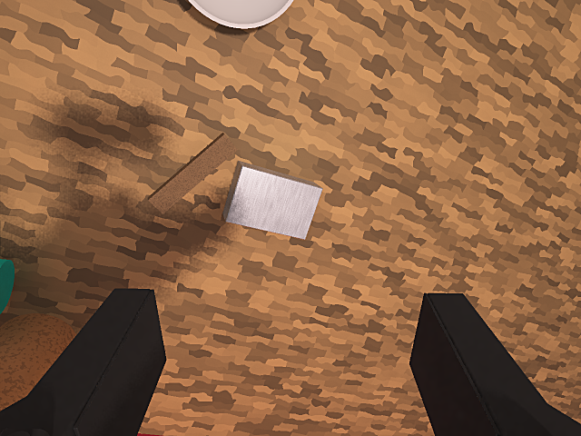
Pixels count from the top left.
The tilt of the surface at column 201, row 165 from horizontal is 0 deg.
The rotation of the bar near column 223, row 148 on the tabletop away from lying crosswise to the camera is 38 deg.
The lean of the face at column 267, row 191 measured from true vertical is 90 deg.
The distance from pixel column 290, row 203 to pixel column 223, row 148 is 87 mm.
